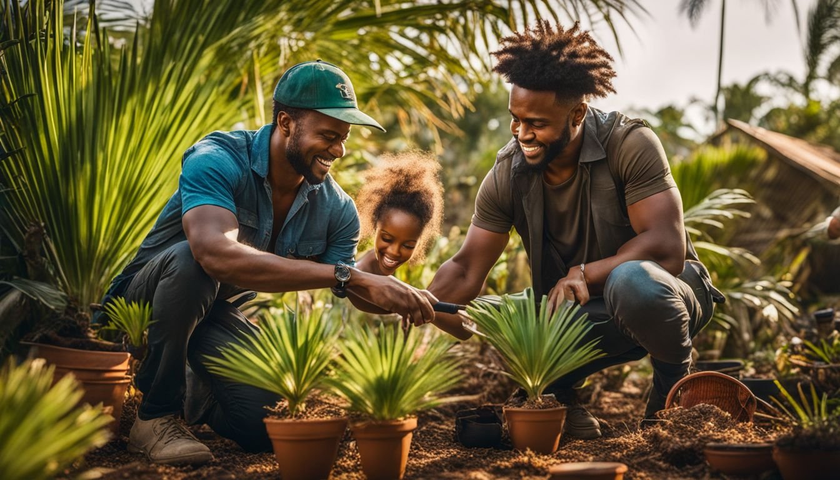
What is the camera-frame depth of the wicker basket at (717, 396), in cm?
273.8
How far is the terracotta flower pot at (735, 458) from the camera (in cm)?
210.9
